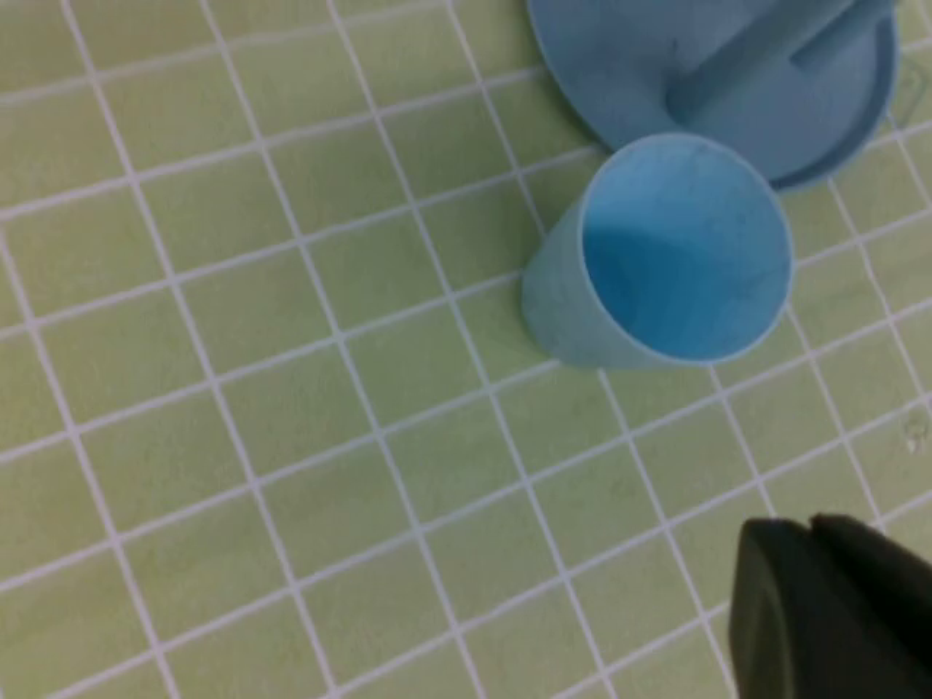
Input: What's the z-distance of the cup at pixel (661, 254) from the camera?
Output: 14.0 inches
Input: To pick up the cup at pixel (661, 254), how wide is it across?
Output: 3.6 inches
